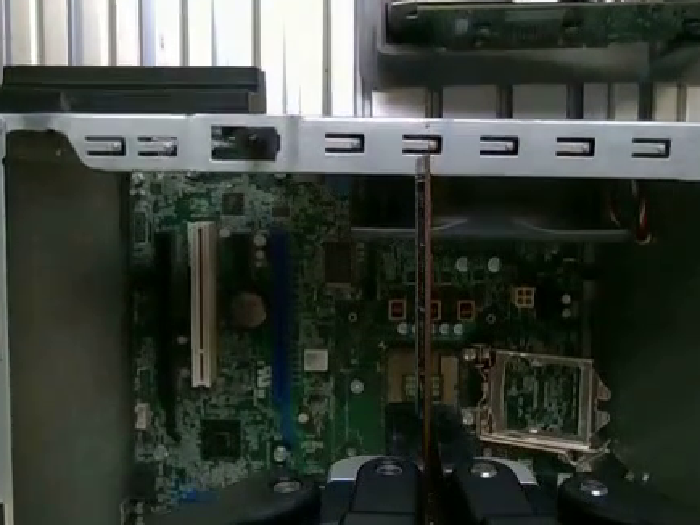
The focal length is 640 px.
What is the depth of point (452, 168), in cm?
18.3
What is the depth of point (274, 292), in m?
0.343
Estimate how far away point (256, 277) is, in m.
0.343
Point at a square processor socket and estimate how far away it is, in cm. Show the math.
Location: (546, 398)
Edges: (485, 397), (605, 412)
Span in pixels = √((605 − 485)² + (412 − 397)²) = 121 px
Real span ≈ 6.1 cm
Distance = focal length × real span / span in pixels = 640 × 6.1 / 121 = 32.3 cm
